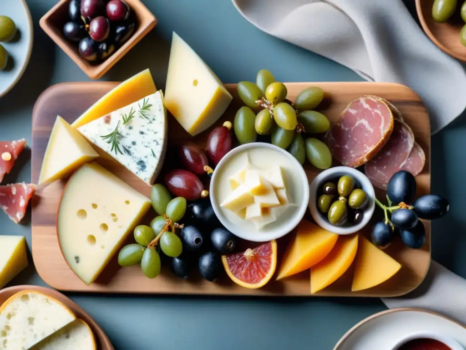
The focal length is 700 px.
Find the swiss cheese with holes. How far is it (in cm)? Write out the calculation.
Position in the image: (96, 218)
Edges: (79, 277), (110, 172)
Apparent size = sqrt((110 - 79)**2 + (277 - 172)**2) = 109 px
Real size ~ 10.5 cm
Depth = focal length * real size / apparent size = 700 * 10.5 / 109 = 67.4 cm
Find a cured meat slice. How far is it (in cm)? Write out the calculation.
Position in the image: (361, 131)
Edges: (337, 159), (384, 101)
Apparent size = sqrt((384 - 337)**2 + (159 - 101)**2) = 75 px
Real size ~ 7.0 cm
Depth = focal length * real size / apparent size = 700 * 7.0 / 75 = 65.3 cm
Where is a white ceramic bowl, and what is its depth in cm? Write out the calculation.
Position in the image: (279, 223)
Edges: (213, 171), (303, 216)
Apparent size = sqrt((303 - 213)**2 + (216 - 171)**2) = 101 px
Real size ~ 9.2 cm
Depth = focal length * real size / apparent size = 700 * 9.2 / 101 = 63.8 cm
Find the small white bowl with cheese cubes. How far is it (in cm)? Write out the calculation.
Position in the image: (259, 192)
Edges: (222, 158), (296, 225)
Apparent size = sqrt((296 - 222)**2 + (225 - 158)**2) = 100 px
Real size ~ 9.2 cm
Depth = focal length * real size / apparent size = 700 * 9.2 / 100 = 64.4 cm
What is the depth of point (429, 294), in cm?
67.7
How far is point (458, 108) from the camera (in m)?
0.688
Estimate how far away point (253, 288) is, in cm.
66.4
